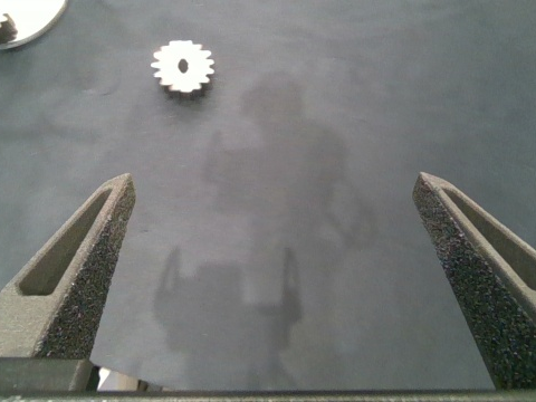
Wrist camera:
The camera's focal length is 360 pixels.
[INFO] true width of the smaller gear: 5.2cm
